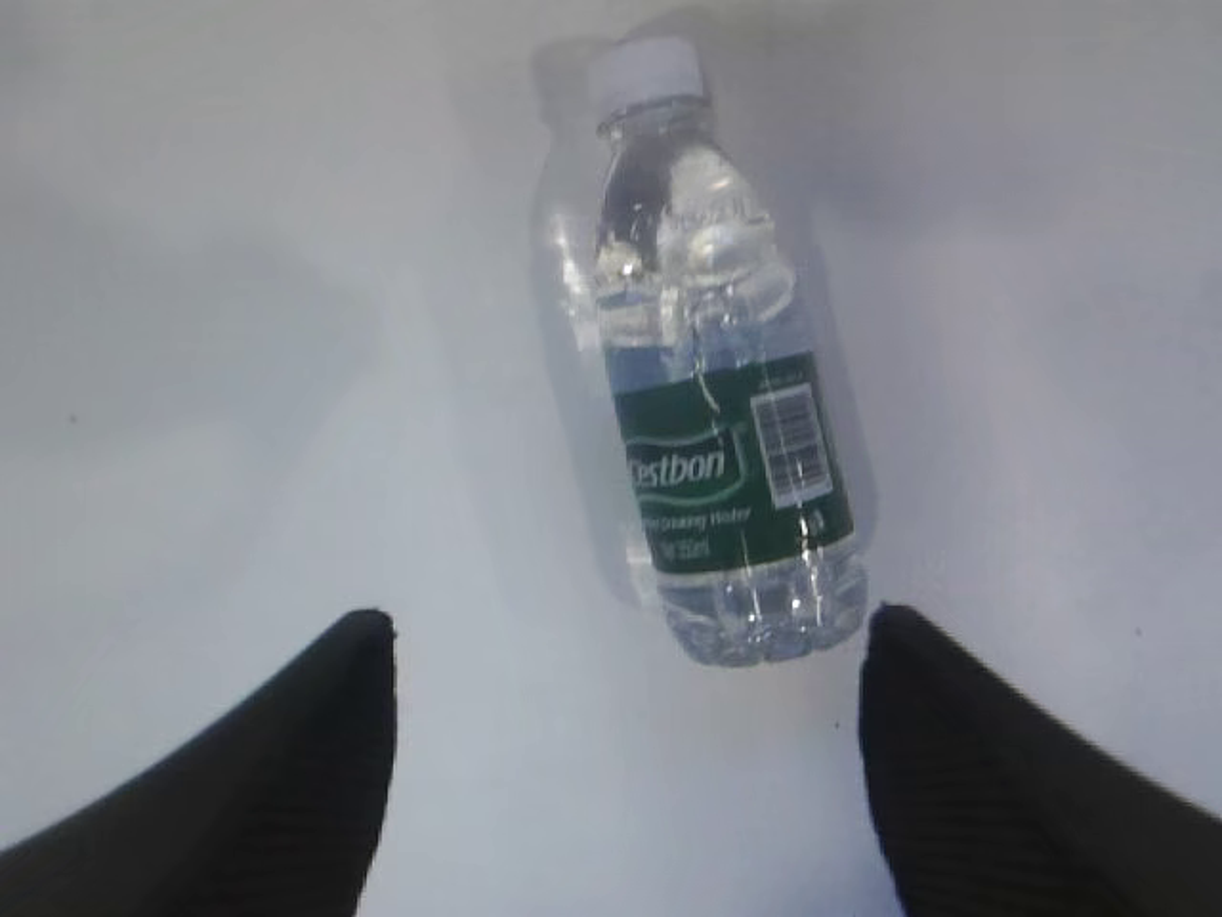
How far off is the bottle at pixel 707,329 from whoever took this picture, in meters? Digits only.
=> 0.263
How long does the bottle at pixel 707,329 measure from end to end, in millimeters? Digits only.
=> 180
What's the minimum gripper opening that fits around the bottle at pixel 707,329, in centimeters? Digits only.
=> 6.1
